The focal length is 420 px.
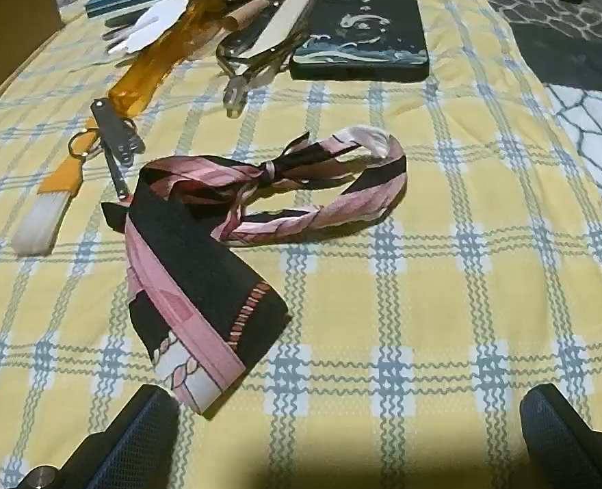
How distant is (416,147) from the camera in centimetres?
16.9

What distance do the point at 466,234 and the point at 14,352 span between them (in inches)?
6.73

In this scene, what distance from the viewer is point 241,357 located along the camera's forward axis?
0.367 ft

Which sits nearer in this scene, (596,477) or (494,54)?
(596,477)

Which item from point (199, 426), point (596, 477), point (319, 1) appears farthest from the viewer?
point (319, 1)

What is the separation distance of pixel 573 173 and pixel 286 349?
0.139 m

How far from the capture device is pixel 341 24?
0.238m

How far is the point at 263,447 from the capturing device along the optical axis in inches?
4.02

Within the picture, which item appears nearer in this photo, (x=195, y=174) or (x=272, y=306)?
(x=272, y=306)

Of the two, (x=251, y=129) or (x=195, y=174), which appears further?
(x=251, y=129)

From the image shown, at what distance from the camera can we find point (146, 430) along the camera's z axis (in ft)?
0.295

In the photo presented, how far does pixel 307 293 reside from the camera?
0.430 feet

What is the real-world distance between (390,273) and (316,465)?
6.4 cm

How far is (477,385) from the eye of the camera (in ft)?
0.346

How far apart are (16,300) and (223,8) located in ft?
0.763

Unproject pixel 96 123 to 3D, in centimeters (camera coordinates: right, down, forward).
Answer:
(-11.6, -6.8, 21.0)

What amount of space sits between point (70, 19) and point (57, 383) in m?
0.408

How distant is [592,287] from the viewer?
118mm

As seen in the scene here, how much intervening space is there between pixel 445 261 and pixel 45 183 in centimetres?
18.4

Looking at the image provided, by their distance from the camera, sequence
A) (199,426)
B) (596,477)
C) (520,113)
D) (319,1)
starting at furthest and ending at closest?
1. (319,1)
2. (520,113)
3. (199,426)
4. (596,477)

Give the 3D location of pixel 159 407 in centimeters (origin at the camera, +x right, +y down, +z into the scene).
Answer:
(-3.8, 4.2, 9.9)

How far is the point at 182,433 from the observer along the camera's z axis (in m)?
0.106

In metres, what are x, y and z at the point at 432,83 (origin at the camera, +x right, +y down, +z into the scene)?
(0.066, -0.084, 0.199)
